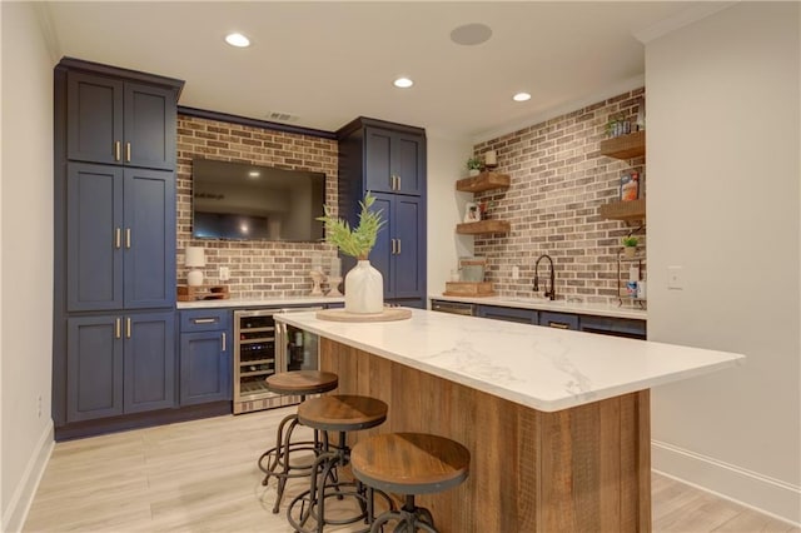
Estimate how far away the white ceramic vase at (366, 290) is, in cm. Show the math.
Edges: (364, 259), (364, 313)
Physical span ~ 30.6 cm
Span in pixels = 313 - 259 = 54 px
Focal length ~ 460 px
Distance = focal length * physical span / span in pixels = 460 * 30.6 / 54 = 260.7 cm
